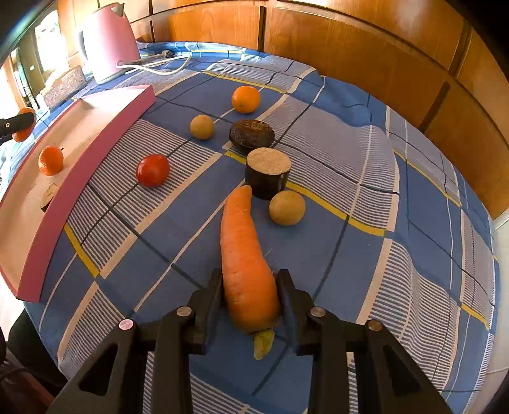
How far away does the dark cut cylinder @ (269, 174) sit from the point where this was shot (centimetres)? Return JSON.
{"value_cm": 13.8}
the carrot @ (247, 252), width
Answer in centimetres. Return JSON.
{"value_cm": 2.5}
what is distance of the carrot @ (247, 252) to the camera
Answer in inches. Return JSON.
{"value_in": 4.5}
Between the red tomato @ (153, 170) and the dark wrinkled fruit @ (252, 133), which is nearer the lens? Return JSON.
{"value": "red tomato"}
